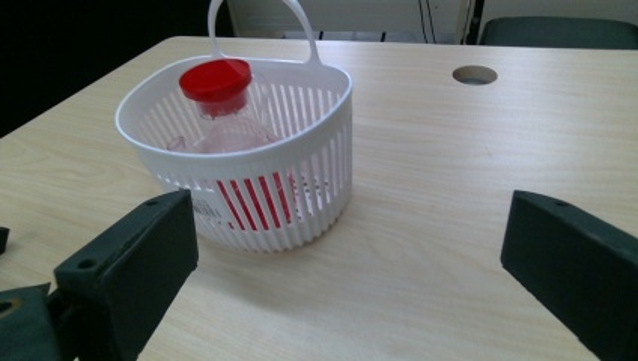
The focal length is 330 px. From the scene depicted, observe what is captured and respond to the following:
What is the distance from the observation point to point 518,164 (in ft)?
0.902

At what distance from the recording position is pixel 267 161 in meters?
0.171

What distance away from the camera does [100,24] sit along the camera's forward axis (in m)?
1.011

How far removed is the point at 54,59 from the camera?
921 millimetres

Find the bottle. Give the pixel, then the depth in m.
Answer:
(218, 83), 0.182 m

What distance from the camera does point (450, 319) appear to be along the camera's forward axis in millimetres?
192

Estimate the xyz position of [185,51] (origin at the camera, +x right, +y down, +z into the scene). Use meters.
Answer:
(-0.227, -0.223, 0.559)

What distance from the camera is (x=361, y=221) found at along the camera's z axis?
25.2 centimetres

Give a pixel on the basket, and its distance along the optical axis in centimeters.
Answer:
[301,187], 19.6 centimeters

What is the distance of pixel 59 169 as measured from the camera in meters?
0.354

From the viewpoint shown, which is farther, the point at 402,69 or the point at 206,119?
the point at 402,69

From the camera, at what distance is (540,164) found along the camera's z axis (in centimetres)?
27.2

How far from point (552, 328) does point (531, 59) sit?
34.6 centimetres

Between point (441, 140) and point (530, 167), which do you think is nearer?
point (530, 167)

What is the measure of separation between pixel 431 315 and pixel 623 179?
19.5cm

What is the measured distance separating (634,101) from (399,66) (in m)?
0.240

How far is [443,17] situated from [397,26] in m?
0.208

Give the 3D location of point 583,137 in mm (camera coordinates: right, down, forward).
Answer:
(237, -39, 289)

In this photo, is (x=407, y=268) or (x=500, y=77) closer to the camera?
(x=407, y=268)
